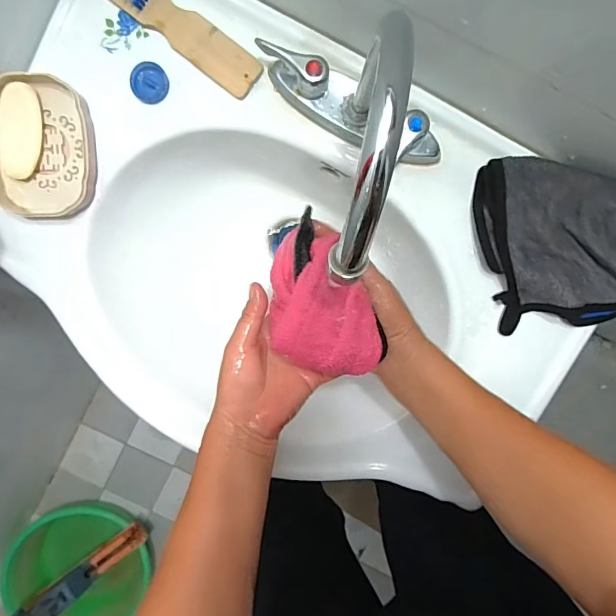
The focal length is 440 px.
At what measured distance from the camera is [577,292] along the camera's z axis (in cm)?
41.3

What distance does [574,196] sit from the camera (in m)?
0.398

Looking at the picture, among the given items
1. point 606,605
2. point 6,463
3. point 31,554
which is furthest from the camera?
point 31,554

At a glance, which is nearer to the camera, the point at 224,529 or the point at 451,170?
the point at 224,529

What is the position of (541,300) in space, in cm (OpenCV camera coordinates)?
(22.2, -0.9, 42.7)

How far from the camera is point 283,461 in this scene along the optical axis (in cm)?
49.1

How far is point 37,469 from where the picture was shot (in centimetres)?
119.4

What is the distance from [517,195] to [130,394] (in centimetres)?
43.8

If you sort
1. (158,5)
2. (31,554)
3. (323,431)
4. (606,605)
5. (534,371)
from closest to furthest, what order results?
(606,605)
(158,5)
(534,371)
(323,431)
(31,554)

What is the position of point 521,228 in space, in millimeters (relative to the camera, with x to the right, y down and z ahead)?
(200, -76, 415)

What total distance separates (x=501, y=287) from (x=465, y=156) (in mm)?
135

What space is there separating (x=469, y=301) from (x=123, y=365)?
0.371m

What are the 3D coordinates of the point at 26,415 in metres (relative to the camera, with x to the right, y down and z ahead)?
(-0.722, 0.272, 1.115)

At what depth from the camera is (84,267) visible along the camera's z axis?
0.443 m

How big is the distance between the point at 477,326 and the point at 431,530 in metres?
0.286

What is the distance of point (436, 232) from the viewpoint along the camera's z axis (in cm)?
44.0

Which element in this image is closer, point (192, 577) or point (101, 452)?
point (192, 577)

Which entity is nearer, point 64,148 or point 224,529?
point 224,529

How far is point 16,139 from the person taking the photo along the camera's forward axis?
1.337 feet

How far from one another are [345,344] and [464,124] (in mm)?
249

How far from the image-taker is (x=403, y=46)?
21.1 cm

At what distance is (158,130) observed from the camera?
42.8cm

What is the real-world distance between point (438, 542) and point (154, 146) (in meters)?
0.568
